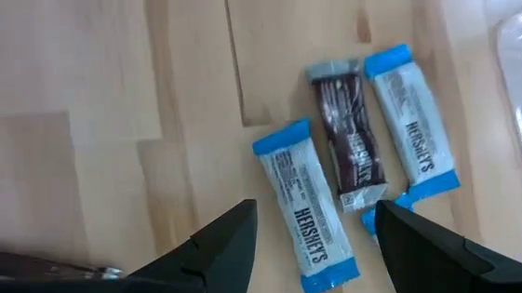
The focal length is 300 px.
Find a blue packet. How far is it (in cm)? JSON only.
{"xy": [284, 150], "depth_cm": 16.1}
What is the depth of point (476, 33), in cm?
20.5
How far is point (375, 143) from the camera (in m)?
0.176
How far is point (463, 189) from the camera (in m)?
0.196
